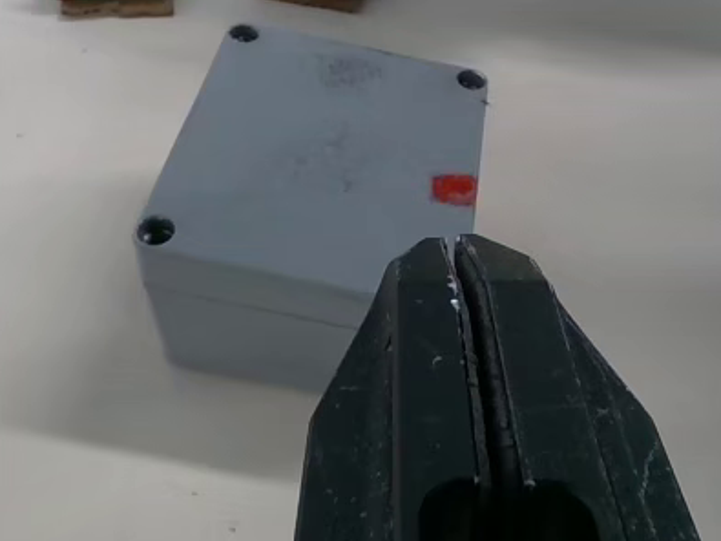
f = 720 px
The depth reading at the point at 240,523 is 18.1 cm.
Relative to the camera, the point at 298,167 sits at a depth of 17.0 cm.
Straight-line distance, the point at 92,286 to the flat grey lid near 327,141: 8.7 cm.
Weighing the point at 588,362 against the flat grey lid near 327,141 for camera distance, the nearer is the point at 588,362.
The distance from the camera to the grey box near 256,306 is 16.8 cm.
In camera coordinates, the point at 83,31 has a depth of 26.8 cm.
